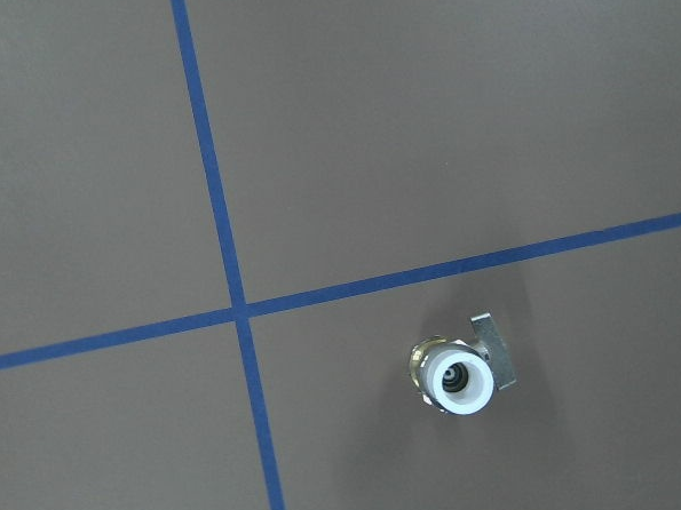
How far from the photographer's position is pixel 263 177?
38.6 centimetres

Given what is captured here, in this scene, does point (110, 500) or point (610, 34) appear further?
point (610, 34)

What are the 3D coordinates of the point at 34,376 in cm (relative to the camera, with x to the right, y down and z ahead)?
(-21.6, 8.6, 37.6)

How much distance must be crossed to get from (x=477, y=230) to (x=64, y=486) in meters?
0.346

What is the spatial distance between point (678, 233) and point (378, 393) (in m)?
0.251

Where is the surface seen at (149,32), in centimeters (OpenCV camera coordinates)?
(-13.9, -16.2, 39.0)

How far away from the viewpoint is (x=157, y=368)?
378mm

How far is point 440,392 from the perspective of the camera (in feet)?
0.938

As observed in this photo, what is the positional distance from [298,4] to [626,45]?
0.809 ft

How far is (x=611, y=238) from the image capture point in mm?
388

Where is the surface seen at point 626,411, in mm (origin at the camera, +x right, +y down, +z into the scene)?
(208, 114, 382)

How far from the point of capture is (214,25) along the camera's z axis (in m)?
0.391

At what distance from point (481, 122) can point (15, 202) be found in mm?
341

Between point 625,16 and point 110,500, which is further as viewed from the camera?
point 625,16

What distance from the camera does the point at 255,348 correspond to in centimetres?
38.0

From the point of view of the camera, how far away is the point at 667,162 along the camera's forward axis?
1.286 ft

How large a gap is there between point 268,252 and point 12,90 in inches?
8.60

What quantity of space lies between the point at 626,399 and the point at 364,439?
0.193m

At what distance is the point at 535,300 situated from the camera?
0.385m

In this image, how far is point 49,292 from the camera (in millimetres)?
379
